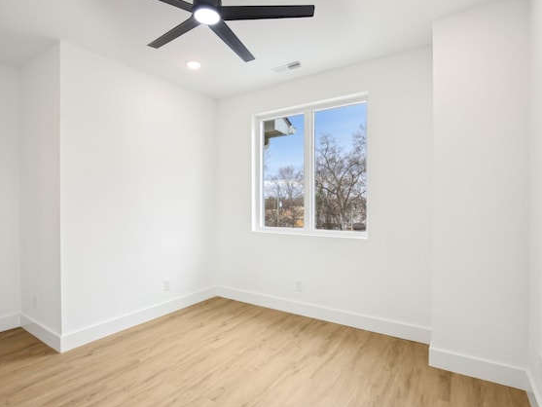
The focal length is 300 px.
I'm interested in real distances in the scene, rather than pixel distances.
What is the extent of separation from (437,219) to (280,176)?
1.95 m

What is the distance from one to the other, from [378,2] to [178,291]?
3.48 meters

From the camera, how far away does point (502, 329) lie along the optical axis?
2151mm

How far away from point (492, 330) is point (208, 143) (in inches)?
140

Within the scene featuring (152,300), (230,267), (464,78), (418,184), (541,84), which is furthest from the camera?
(230,267)

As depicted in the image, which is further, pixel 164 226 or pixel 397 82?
pixel 164 226

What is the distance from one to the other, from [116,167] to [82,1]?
4.68ft

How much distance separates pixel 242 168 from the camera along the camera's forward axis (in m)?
3.95

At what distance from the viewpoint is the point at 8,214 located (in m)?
2.99

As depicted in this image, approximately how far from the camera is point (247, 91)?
12.6 feet

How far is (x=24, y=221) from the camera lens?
300 centimetres

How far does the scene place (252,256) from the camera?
152 inches

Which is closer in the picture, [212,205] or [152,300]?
[152,300]

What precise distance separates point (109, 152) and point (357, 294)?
290 centimetres

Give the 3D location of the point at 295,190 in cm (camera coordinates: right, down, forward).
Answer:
(30, -16, 371)

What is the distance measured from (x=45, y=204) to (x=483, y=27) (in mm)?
3934

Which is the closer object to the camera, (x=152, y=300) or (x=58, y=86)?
(x=58, y=86)

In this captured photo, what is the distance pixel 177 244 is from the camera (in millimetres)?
3614

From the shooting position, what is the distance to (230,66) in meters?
3.12

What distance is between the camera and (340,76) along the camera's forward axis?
3.20m

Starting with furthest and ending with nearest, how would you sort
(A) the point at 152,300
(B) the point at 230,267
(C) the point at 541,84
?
(B) the point at 230,267
(A) the point at 152,300
(C) the point at 541,84

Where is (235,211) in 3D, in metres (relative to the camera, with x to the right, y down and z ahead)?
(-0.48, 0.11, 4.01)

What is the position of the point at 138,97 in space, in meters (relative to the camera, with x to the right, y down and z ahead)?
(-1.44, -1.14, 3.17)
